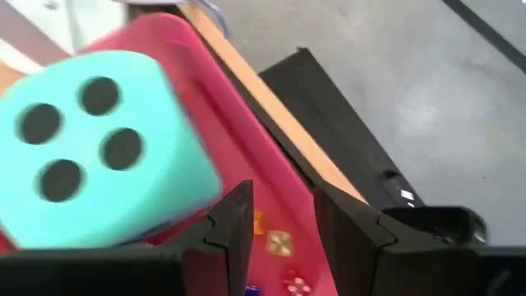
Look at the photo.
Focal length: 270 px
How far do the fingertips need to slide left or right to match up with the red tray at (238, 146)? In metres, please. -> Left by 0.027 meters
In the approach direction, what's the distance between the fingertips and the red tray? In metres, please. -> 0.078 meters
